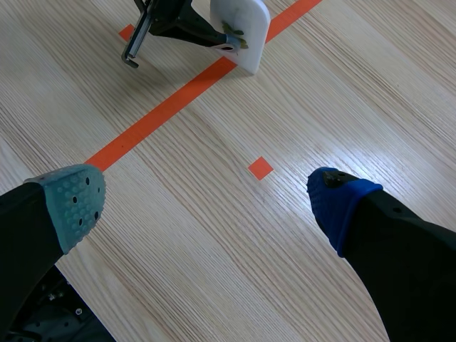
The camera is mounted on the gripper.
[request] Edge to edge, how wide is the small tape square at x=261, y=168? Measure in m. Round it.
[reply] Roughly 0.02 metres.
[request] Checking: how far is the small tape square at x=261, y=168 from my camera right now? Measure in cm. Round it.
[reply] Roughly 30 centimetres.
